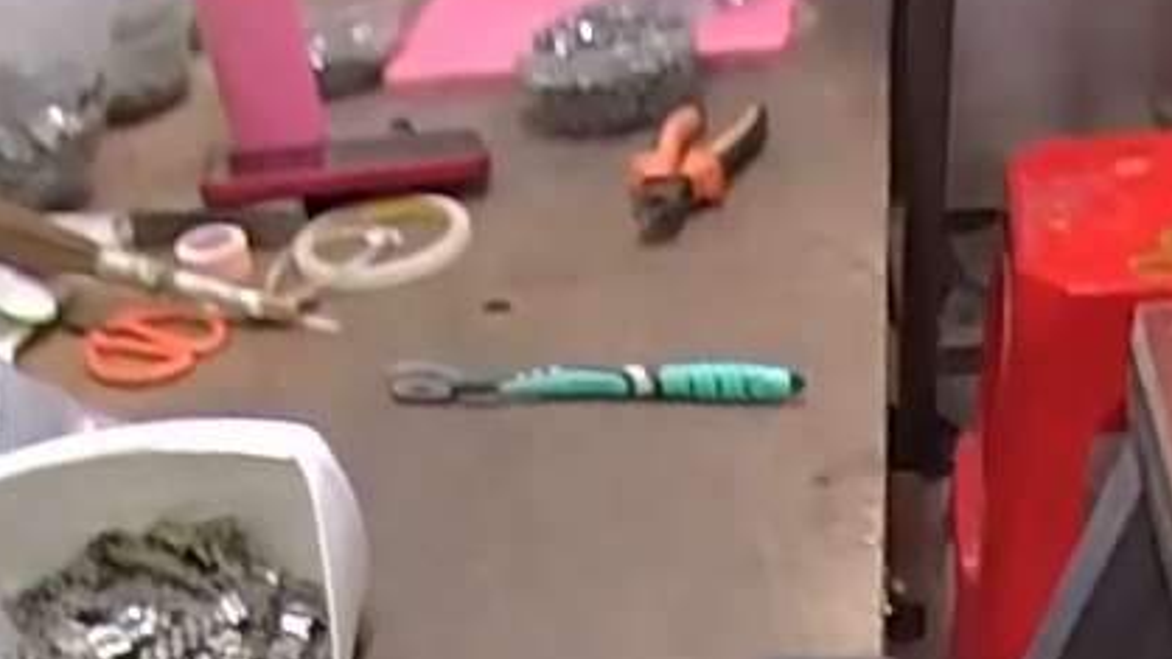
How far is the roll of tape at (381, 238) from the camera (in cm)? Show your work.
Endpoints: (291, 257), (473, 231)
Real size ≈ 10.2 cm
Apparent size = sqrt((473 - 291)^2 + (257 - 231)^2) = 184 px
Focal length ≈ 1590 px
Depth = focal length * real size / apparent size = 1590 * 10.2 / 184 = 88.1 cm
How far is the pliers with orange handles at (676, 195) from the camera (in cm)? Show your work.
Endpoints: (637, 231), (766, 107)
Real size ≈ 10.0 cm
Apparent size = sqrt((766 - 637)^2 + (231 - 107)^2) = 179 px
Depth = focal length * real size / apparent size = 1590 * 10.0 / 179 = 88.8 cm
